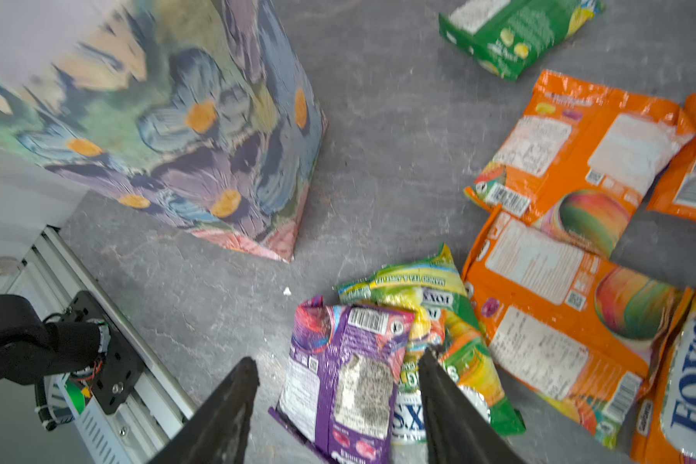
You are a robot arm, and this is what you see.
When the wrist drifts left in the image from above the orange-yellow packet located at (594, 139), is it going away from or toward the purple snack packet located at (349, 342)? toward
If this image were rotated a full 360 degrees, on which side of the orange-yellow packet located at (594, 139) would the purple snack packet located at (349, 342) be, left or right? left
